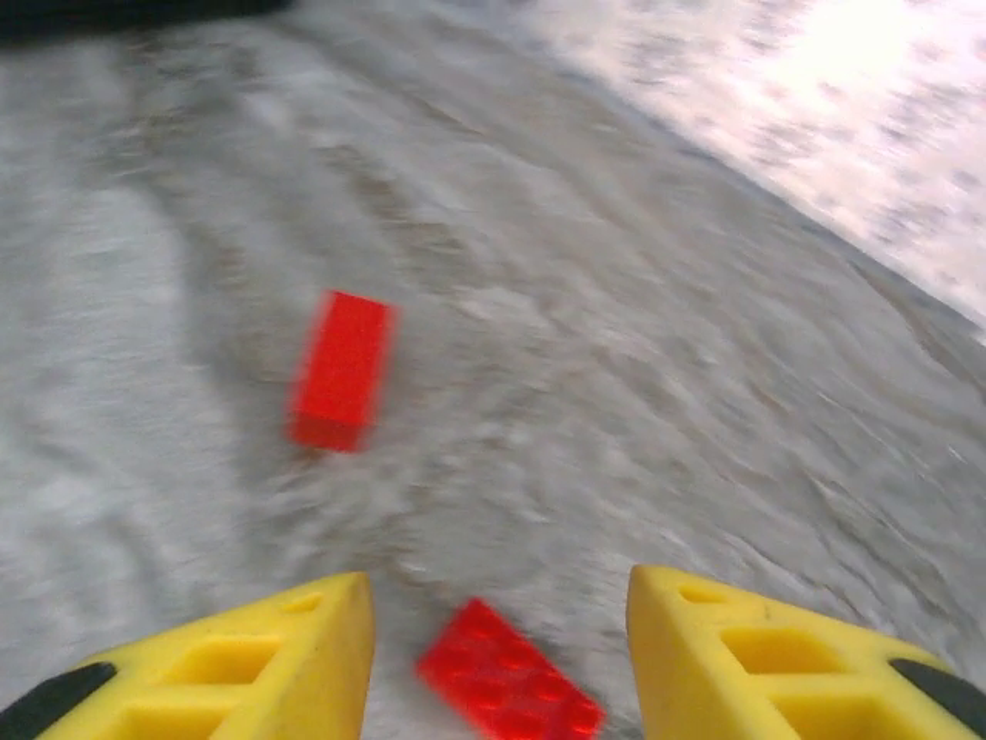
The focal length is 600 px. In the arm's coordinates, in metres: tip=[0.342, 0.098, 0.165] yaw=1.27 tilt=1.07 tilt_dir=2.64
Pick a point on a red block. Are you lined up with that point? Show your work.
Red block: pixel (333, 407)
Spot straight below the gripper: (361, 697)
Offset right in the picture ≈ -0.026 m
Offset up in the picture ≈ 0.094 m
Picture right, in the arm's axes = (cos(yaw), sin(yaw)) = (cos(1.27), sin(1.27)) = (0.296, 0.955)
Picture up, in the arm's axes = (-sin(yaw), cos(yaw)) = (-0.955, 0.296)
Move = offset right * picture right + offset up * picture up = -0.026 * (0.296, 0.955) + 0.094 * (-0.955, 0.296) = (-0.097, 0.003) m
New position = tip + move = (0.342, 0.098) + (-0.097, 0.003) = (0.245, 0.101) m
Length of the move = sqrt((-0.097)^2 + 0.003^2) = 0.097 m
Lined up (within 0.02 m)? 0.097 >= 0.02, so no
